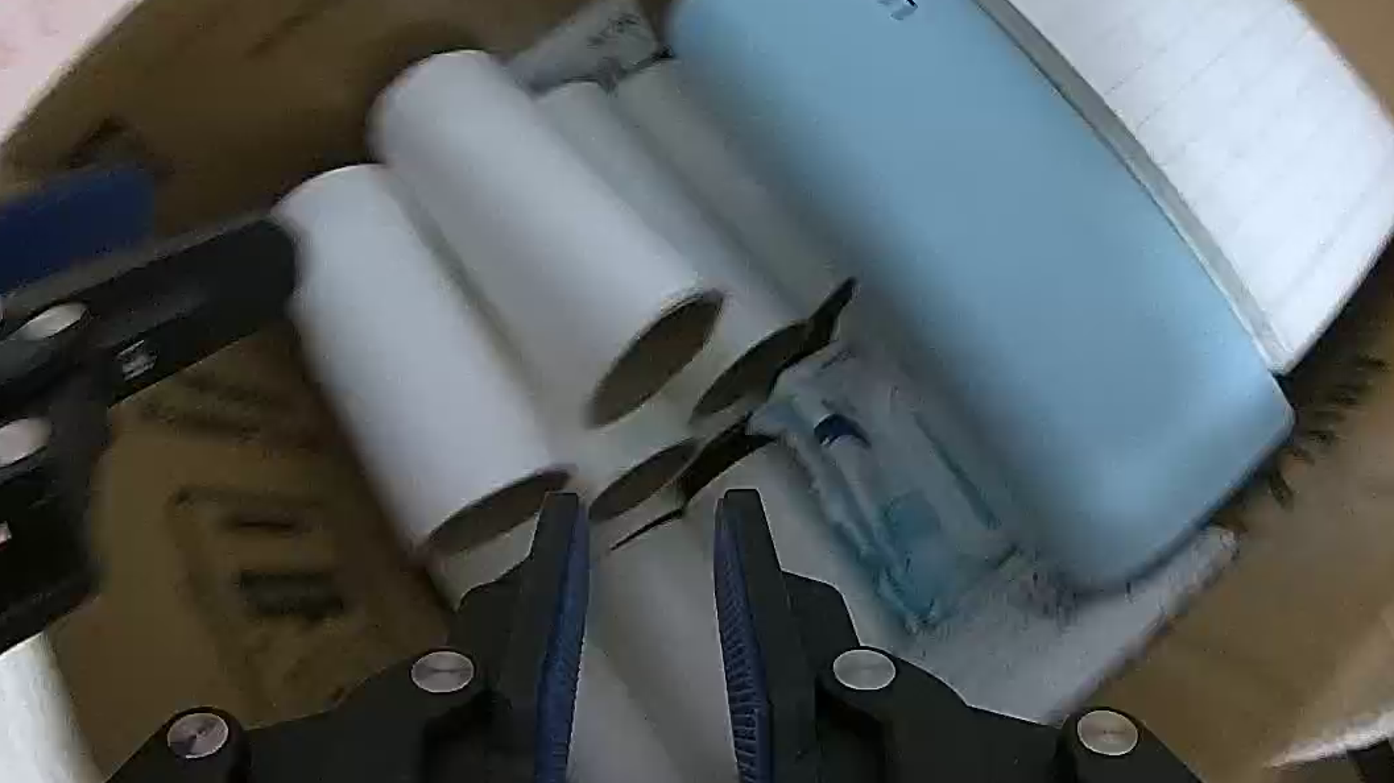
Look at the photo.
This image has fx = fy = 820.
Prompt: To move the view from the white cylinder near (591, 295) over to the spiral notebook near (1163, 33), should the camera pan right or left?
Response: right

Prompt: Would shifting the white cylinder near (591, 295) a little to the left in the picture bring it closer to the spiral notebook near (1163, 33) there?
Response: no

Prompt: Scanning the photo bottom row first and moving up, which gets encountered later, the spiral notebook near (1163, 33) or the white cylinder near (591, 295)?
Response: the spiral notebook

